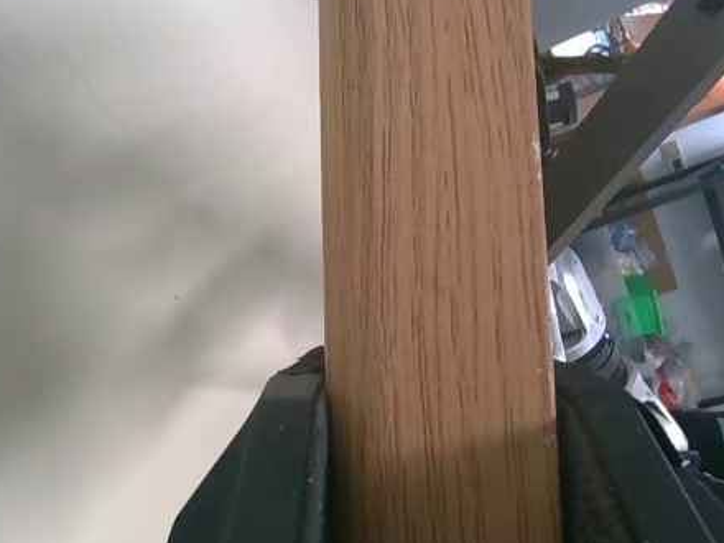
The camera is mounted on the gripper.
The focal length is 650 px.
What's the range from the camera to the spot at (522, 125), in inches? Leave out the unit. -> 3.4
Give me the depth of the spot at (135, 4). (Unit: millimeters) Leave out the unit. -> 330
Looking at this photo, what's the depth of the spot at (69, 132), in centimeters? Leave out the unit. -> 26.2
